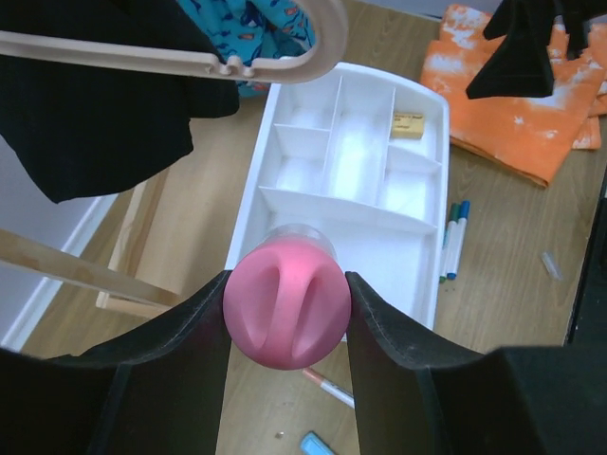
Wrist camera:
How much more distant from the viewpoint is the point at (97,331) than the point at (319,145)?
A) 34.3 cm
B) 60.3 cm
C) 11.1 cm
D) 19.5 cm
D
What is the direct line distance between the point at (506,102) and the point at (451,37)?
A) 22.5 cm
B) 15.4 cm
C) 33.1 cm
D) 10.5 cm
B
how far the point at (249,284) from the point at (171,427)
A) 5.0 cm
B) 2.7 cm
A
Need depth of the point at (171,427) from the camera.
A) 7.5 cm
B) 3.6 cm
A
is the point at (202,317) closer than 7.4 cm to the camera
A) Yes
B) No
B
If you stretched a string from the point at (97,331) straight to the point at (319,145), how long would it be?
A) 28.8 cm
B) 44.0 cm
B
